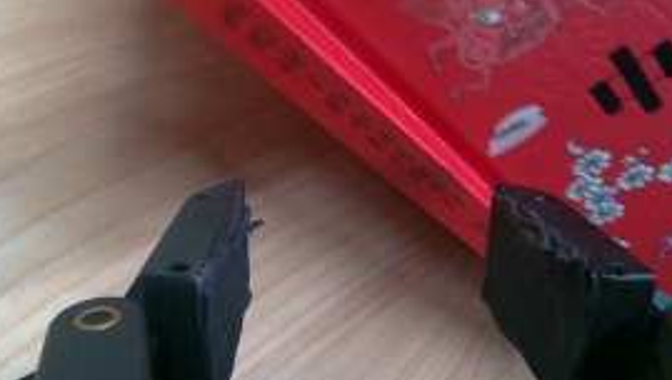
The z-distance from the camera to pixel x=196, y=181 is 14 centimeters.
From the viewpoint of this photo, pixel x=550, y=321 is 8 centimeters away.
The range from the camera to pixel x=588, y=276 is 7 centimeters.
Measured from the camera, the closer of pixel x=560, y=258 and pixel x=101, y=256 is pixel x=560, y=258.
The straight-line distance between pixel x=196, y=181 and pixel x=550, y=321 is 10 centimeters.
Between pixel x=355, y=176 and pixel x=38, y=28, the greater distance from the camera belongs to pixel x=355, y=176.
